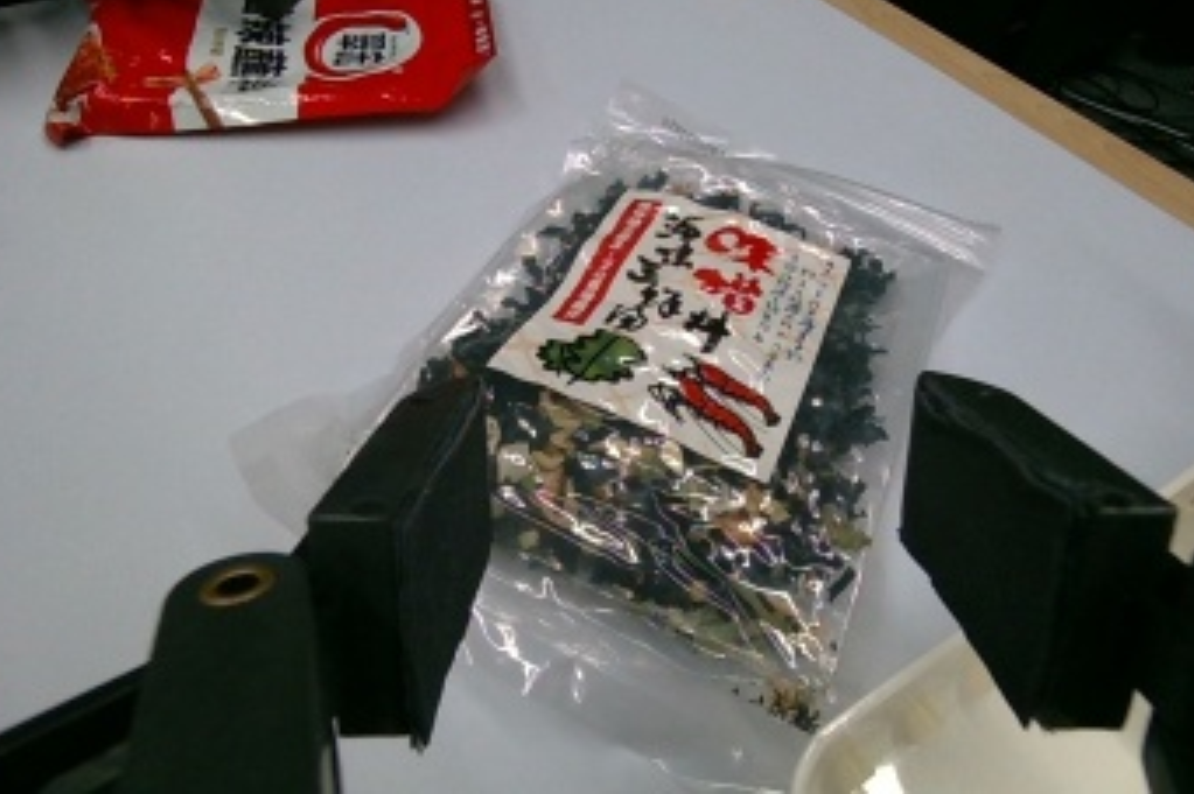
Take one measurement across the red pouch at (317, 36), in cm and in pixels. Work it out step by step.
Real span ≈ 20.9 cm
Opposite edges: (71, 59), (486, 21)
Span in pixels = √((486 − 71)² + (59 − 21)²) = 417 px
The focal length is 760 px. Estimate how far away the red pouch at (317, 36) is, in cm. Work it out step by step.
Distance from the camera = focal length × real span ÷ span in pixels = 760 × 20.9 ÷ 417 = 38.1 cm
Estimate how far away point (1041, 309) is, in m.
0.328
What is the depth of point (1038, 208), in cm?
37.2
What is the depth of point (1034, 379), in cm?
30.1
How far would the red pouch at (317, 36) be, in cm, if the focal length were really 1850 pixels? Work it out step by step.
Distance from the camera = focal length × real span ÷ span in pixels = 1850 × 20.9 ÷ 417 = 92.7 cm
